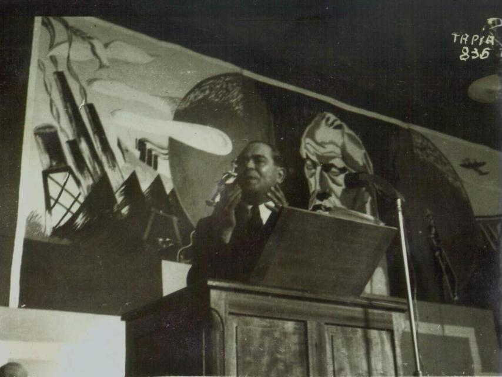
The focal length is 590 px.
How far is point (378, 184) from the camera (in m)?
3.285
